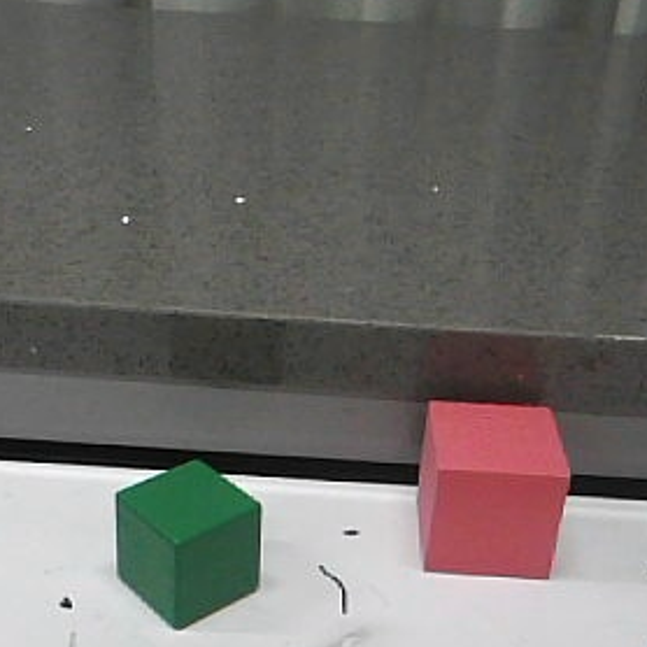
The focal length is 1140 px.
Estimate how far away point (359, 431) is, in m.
0.589
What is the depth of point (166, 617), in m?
0.503
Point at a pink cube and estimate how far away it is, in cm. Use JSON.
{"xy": [494, 468], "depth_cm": 51.0}
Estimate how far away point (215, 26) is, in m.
1.036
